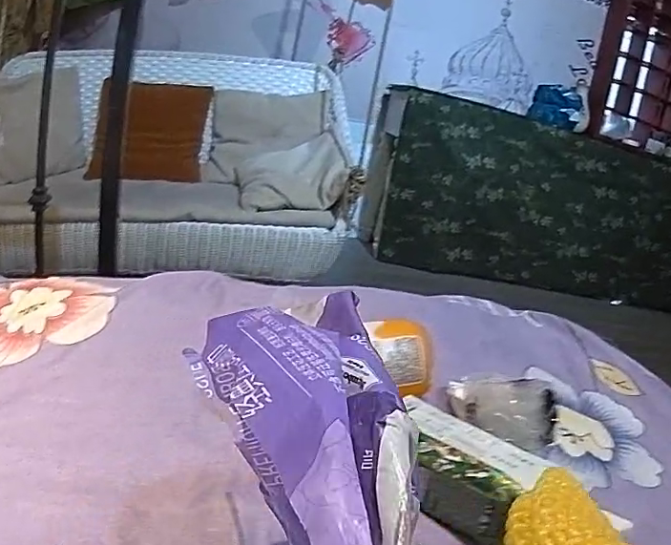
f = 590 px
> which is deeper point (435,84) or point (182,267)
Point (435,84)
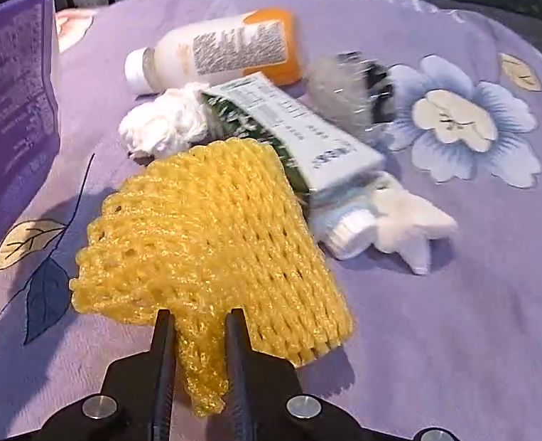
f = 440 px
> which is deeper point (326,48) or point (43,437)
Point (326,48)
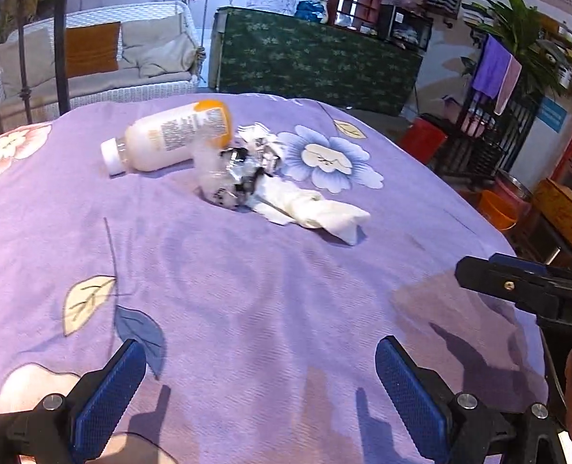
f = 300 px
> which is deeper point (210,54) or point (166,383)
Point (210,54)
